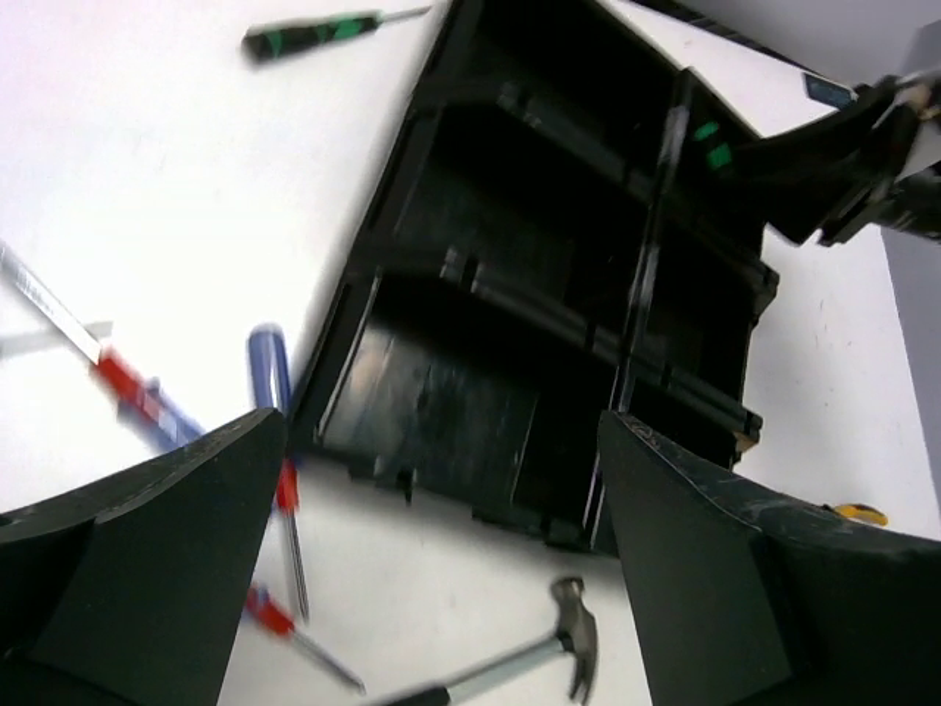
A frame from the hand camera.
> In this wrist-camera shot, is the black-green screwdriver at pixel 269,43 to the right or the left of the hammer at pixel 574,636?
Left
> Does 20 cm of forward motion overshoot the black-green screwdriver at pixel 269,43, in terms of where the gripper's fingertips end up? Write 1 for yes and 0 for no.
0
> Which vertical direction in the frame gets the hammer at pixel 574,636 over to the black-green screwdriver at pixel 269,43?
Up
